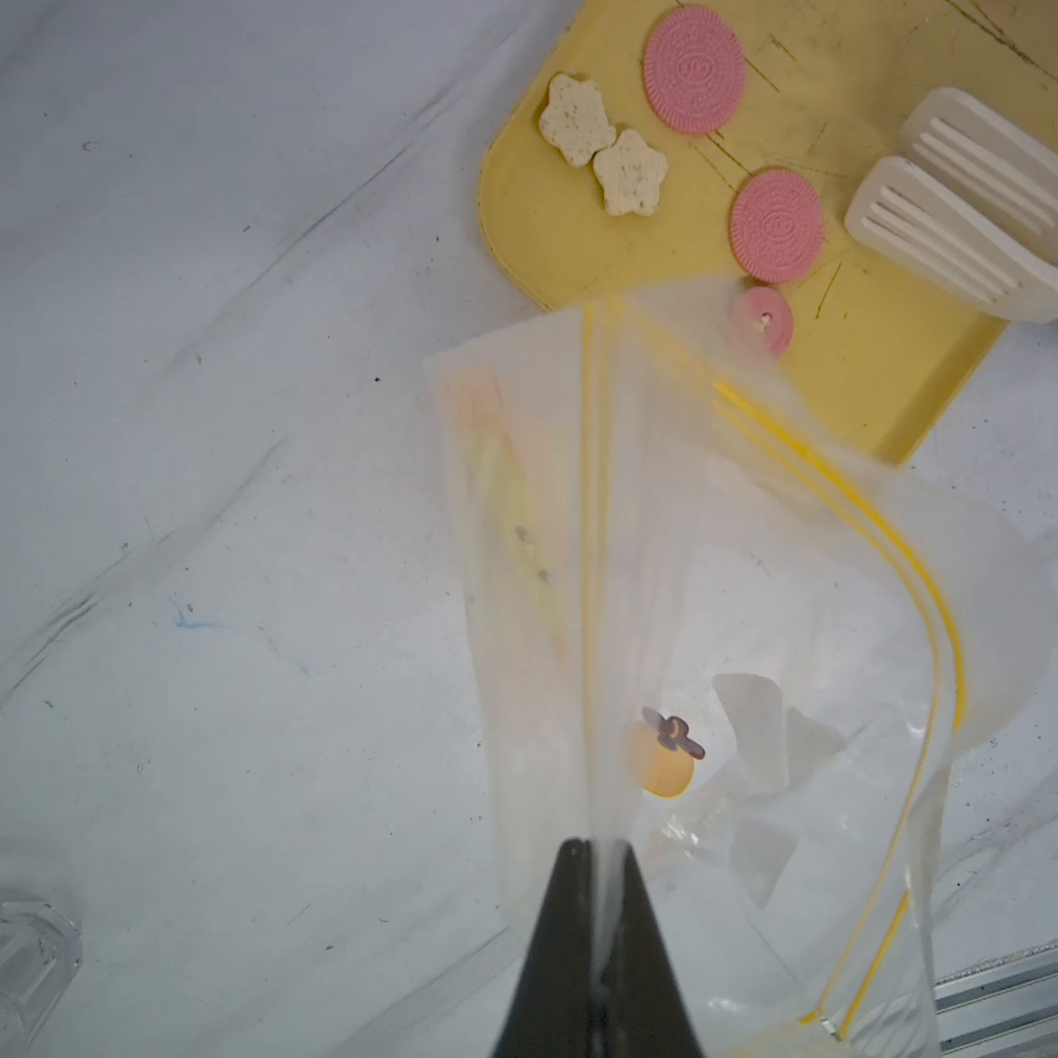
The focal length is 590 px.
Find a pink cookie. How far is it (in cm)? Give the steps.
Pixel: (694, 56)
Edges: (643, 70), (743, 70)
Span in pixels = 743 - 643 = 100 px
True span ≈ 4.2 cm
Distance from the camera = focal length * true span / span in pixels = 590 * 4.2 / 100 = 24.8 cm
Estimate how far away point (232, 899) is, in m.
0.277
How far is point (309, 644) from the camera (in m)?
0.261
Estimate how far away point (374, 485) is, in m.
0.253
